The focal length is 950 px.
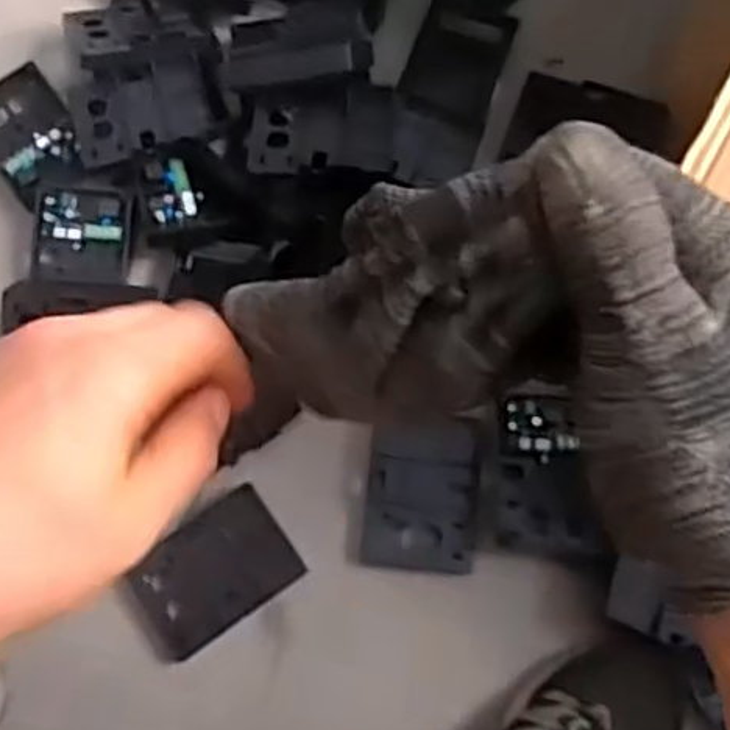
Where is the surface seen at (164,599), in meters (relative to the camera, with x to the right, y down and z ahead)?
(-0.159, 0.183, 0.761)

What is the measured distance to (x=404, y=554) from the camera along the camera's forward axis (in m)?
0.790

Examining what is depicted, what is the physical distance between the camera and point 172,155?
81.3cm

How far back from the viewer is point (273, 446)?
0.789m

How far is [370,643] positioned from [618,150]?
23.46 inches

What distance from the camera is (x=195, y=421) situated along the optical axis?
1.043 feet

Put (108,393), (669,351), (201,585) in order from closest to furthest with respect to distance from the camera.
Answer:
(669,351) < (108,393) < (201,585)

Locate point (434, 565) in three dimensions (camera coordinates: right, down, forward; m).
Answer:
(0.053, 0.156, 0.788)

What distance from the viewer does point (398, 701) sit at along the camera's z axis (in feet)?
2.549

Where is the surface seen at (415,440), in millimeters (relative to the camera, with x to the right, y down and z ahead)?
(39, 59, 785)

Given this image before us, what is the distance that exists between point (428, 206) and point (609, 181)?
0.167 ft

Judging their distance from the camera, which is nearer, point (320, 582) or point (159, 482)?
point (159, 482)

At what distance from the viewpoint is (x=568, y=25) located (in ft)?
2.931

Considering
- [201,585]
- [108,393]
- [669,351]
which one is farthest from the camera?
[201,585]

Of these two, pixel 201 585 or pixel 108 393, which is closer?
pixel 108 393

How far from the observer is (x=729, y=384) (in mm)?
248

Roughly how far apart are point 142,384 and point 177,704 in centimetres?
54.4

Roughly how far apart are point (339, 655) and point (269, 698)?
0.063m

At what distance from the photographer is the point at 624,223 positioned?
0.805ft

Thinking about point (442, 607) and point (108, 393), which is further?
point (442, 607)

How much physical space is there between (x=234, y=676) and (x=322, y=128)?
17.60 inches

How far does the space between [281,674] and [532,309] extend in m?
0.569

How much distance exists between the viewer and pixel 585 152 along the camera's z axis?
254 millimetres
